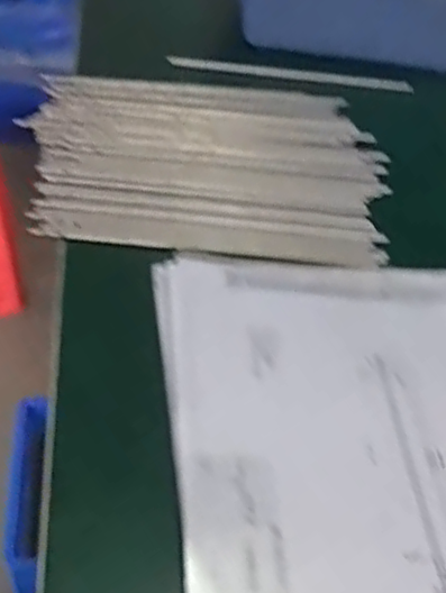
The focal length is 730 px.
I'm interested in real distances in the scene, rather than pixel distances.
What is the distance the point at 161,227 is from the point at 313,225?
0.117 meters

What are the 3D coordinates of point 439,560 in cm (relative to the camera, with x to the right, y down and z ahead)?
(11.1, 13.5, 36.7)

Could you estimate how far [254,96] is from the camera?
27.70 inches

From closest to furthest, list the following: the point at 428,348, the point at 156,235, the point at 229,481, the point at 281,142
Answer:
the point at 229,481
the point at 428,348
the point at 156,235
the point at 281,142

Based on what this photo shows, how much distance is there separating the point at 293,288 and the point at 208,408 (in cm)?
12.9

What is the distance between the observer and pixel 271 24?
769mm

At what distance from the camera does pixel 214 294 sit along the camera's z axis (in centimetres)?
48.3

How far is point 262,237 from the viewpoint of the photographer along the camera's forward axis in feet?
1.813

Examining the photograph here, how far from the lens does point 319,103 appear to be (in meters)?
0.708

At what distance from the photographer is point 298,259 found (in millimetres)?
542

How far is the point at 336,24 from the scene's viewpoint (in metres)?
0.774

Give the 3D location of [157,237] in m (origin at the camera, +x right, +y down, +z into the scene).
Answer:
(-0.048, -0.043, 0.542)

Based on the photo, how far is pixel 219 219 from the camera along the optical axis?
561 mm

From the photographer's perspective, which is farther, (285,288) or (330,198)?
(330,198)

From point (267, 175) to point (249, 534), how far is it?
324 millimetres

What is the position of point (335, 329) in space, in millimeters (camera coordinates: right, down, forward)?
(74, 22, 485)

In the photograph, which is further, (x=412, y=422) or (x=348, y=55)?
(x=348, y=55)

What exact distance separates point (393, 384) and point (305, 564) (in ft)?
0.466

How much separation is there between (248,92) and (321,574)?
0.485 meters

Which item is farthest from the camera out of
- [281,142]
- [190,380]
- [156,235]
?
[281,142]

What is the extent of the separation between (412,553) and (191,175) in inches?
13.23

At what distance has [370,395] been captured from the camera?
0.446 m

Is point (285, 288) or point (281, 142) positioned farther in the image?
point (281, 142)
